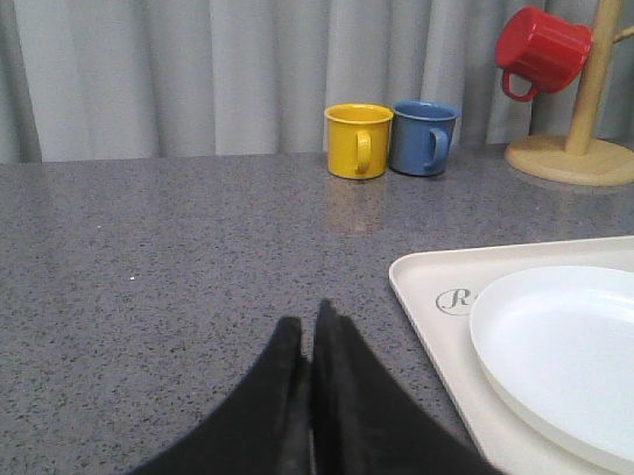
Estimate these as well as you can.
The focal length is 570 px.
Pick the farther one: the spot at pixel column 478, row 341 or the spot at pixel column 540, row 54.
A: the spot at pixel column 540, row 54
B: the spot at pixel column 478, row 341
A
Pick the farther one: the spot at pixel column 270, row 353 or the spot at pixel column 575, row 144.
A: the spot at pixel column 270, row 353
B: the spot at pixel column 575, row 144
B
Pick the farther one: the spot at pixel column 4, row 64 or the spot at pixel column 471, row 381.
A: the spot at pixel column 471, row 381
B: the spot at pixel column 4, row 64
B
How far away does the spot at pixel column 76, row 373 sit from the point where this was shot?
A: 344 millimeters
B: 244 millimeters
C: 485 millimeters
D: 684 millimeters
A
how far the spot at pixel column 478, row 341 from the spot at pixel column 540, row 54
A: 1430 millimeters
B: 725 millimeters
C: 186 millimeters
D: 368 millimeters
D
